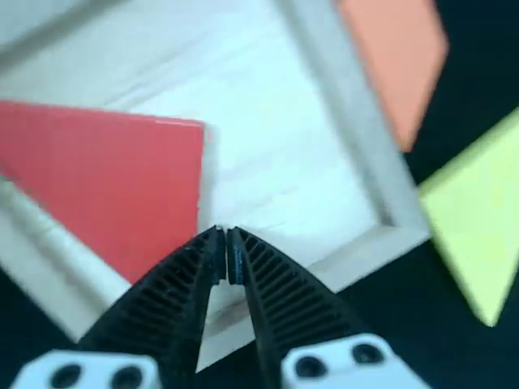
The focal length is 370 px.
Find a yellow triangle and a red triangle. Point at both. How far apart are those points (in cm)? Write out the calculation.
Yellow triangle: pixel (469, 198), depth ≈ 14.5 cm
Red triangle: pixel (116, 176), depth ≈ 11.8 cm
Offset across the image ≈ 12.8 cm
Depth offset = 14.5 − 11.8 = 2.7 cm
Total distance = √(offset across the image² + depth offset²) = √(12.8² + 2.7²) = 13.1 cm
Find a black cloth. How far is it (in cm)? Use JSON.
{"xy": [411, 303], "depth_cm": 15.7}
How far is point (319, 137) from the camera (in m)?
0.129
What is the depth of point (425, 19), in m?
0.127
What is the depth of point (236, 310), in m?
0.137
